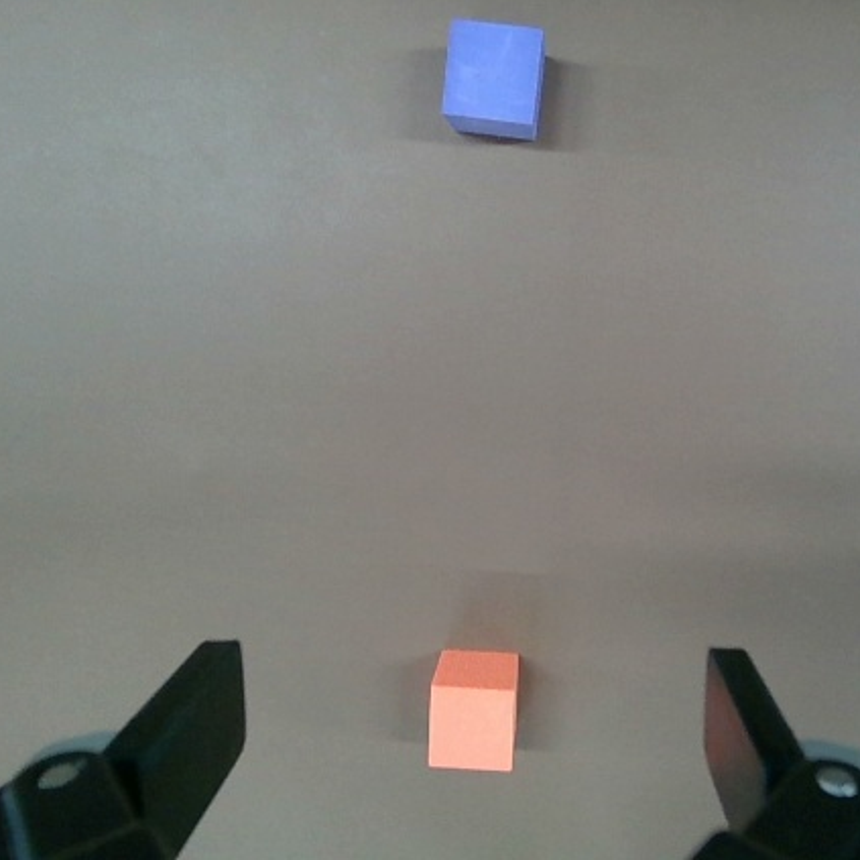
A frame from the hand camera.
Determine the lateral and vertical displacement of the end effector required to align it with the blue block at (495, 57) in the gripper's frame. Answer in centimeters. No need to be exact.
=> 1 cm to the left, then 22 cm up
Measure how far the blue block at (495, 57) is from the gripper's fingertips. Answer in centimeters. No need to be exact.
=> 43 cm
